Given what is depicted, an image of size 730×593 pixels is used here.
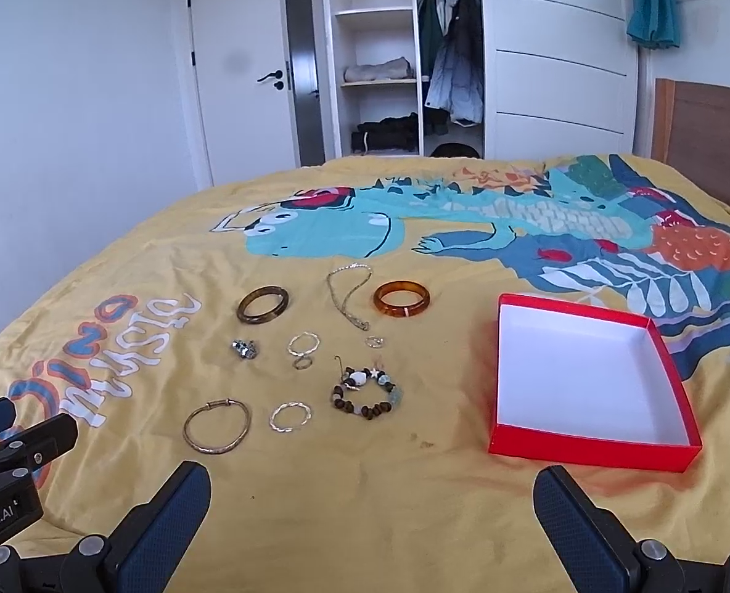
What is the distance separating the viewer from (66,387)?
37.5 cm

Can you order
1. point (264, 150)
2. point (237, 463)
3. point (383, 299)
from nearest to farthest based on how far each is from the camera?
point (237, 463)
point (383, 299)
point (264, 150)

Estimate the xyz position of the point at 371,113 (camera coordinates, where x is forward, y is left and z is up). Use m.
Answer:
(1.915, -0.030, 1.006)

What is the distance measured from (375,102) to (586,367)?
6.248 feet

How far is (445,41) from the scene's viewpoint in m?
1.425

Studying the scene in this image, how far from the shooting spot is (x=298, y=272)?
0.597 metres

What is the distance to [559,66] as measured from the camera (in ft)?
4.226

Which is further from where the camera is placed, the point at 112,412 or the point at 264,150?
the point at 264,150

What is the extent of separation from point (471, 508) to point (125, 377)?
0.411 m

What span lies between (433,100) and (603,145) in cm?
80.8

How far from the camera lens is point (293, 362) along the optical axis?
0.415m

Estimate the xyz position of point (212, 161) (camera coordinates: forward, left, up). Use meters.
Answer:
(2.325, 1.018, 0.941)

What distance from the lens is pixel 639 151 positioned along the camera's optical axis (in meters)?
1.362

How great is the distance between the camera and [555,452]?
259 mm

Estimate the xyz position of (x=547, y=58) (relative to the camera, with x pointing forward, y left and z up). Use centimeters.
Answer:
(128.2, -76.7, 107.7)

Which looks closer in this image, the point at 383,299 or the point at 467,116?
the point at 383,299

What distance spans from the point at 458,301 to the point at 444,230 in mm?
254

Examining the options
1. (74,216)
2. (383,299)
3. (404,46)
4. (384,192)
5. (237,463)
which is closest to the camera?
(237,463)

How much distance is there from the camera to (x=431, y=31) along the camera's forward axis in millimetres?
1423

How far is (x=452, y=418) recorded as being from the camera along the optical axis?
12.65 inches

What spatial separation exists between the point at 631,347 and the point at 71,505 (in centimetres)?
63.4

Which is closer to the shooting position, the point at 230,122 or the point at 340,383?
the point at 340,383

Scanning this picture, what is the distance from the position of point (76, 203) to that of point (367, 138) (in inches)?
58.18
